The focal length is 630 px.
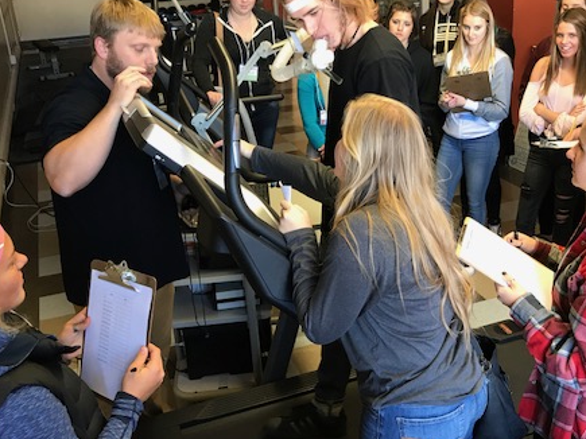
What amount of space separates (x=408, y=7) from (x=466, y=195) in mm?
1150

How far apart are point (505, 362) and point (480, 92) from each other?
1.37 m

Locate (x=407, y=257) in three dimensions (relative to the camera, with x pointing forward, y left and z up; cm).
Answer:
(129, -24, -8)

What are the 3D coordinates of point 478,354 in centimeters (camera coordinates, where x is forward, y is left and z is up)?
(156, -47, -34)

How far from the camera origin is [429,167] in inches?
54.3

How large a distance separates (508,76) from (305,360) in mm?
1811

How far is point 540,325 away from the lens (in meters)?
1.48

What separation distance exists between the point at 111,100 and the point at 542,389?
1.35 m

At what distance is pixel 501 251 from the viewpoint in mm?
1648

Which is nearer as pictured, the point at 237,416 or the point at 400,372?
the point at 400,372

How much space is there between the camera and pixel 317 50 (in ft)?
5.65

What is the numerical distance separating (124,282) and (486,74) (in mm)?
2314

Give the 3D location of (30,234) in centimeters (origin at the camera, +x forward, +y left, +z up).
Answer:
(434, 179, -11)

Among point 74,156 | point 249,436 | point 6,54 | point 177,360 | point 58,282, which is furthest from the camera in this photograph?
point 6,54

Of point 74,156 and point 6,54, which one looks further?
point 6,54

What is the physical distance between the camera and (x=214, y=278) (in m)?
2.47

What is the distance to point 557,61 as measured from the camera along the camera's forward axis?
3.19 m

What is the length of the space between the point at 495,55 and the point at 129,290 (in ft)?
8.45

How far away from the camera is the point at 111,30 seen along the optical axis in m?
1.78

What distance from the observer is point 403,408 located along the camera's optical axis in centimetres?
138

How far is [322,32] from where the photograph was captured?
2.04 meters

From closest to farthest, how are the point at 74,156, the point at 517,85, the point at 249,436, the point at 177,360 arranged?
the point at 74,156 < the point at 249,436 < the point at 177,360 < the point at 517,85

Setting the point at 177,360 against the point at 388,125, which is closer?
the point at 388,125
